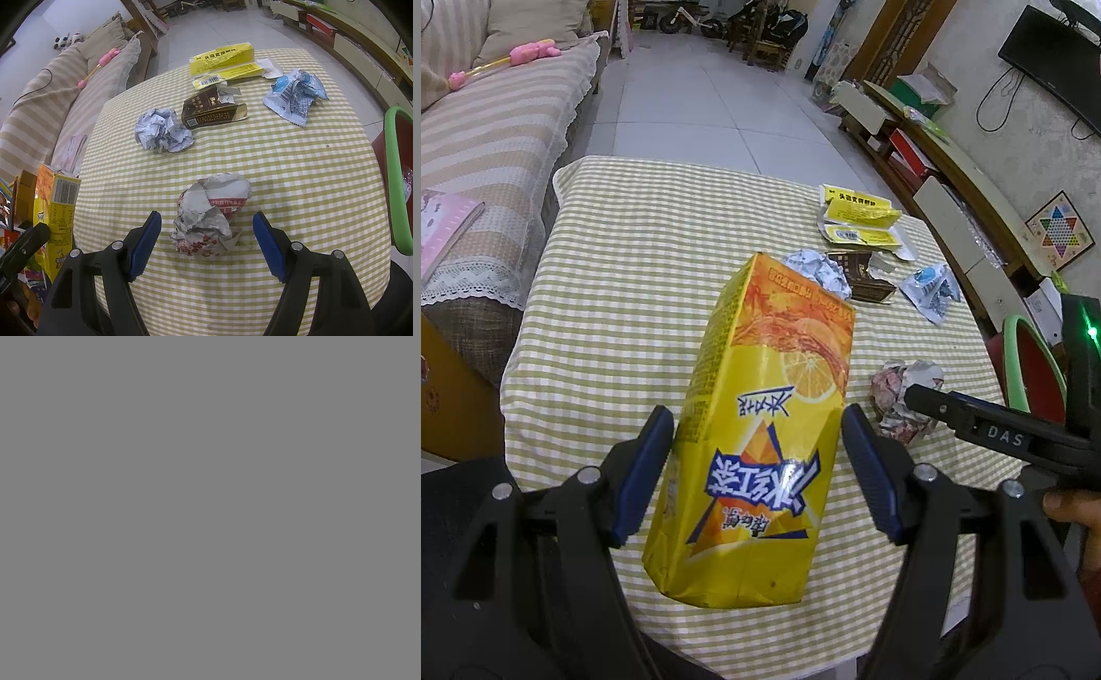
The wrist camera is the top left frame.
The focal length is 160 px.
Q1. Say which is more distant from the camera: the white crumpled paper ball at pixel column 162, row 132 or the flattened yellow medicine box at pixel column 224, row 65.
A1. the flattened yellow medicine box

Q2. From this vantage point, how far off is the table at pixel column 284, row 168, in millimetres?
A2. 160 mm

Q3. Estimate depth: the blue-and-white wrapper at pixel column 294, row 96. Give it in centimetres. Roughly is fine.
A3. 16 cm

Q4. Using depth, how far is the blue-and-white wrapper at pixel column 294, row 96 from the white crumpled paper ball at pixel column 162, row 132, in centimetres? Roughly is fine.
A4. 17 cm

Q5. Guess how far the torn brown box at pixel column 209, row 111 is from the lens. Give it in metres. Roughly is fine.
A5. 0.19 m

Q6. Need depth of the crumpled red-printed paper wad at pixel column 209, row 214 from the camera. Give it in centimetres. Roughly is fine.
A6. 11 cm

